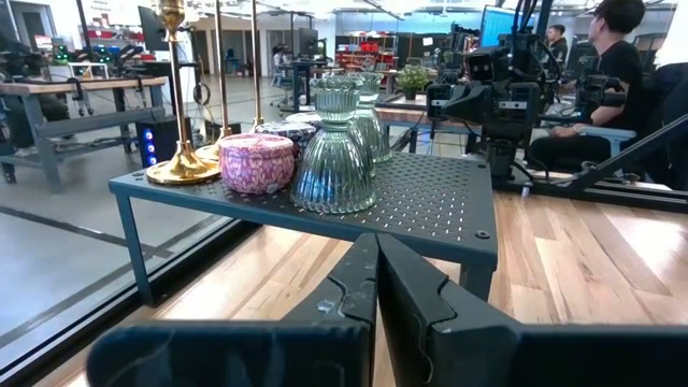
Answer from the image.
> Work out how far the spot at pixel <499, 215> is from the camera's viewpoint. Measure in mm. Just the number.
601
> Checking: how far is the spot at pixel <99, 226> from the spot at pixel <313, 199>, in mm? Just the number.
2339
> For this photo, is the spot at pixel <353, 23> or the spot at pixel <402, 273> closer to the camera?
spot at pixel <402, 273>
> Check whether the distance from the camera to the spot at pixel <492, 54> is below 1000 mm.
Yes
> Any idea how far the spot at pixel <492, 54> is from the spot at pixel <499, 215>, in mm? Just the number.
264
